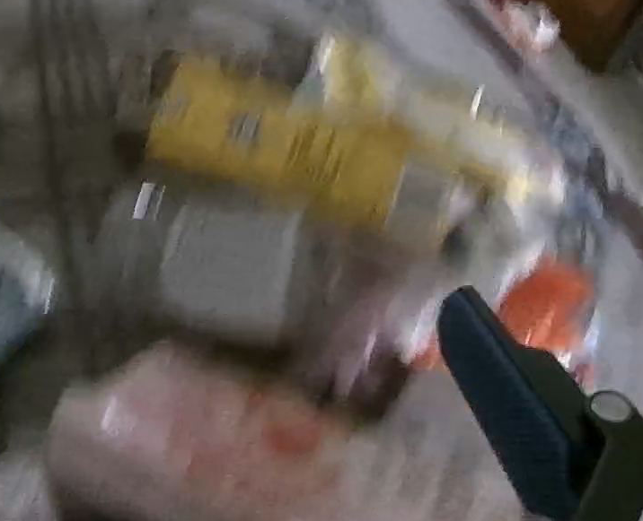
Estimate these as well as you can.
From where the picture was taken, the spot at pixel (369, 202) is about 0.228 meters away.
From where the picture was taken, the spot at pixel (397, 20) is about 0.498 meters away.
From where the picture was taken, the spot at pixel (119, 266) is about 0.277 meters away.
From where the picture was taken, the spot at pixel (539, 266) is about 0.289 meters away.
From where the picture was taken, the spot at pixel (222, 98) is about 0.223 meters away.
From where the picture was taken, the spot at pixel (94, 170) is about 0.301 meters away.
